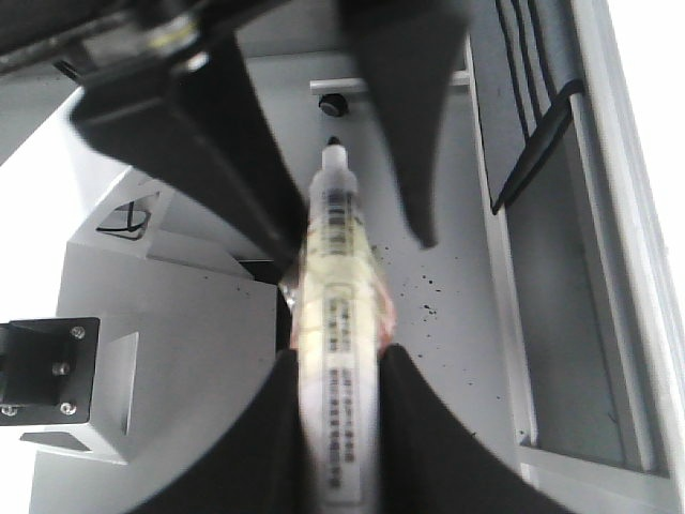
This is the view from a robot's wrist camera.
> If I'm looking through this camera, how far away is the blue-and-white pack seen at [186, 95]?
No blue-and-white pack in this image.
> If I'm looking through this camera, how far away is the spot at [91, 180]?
0.485m.
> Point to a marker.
[337, 311]
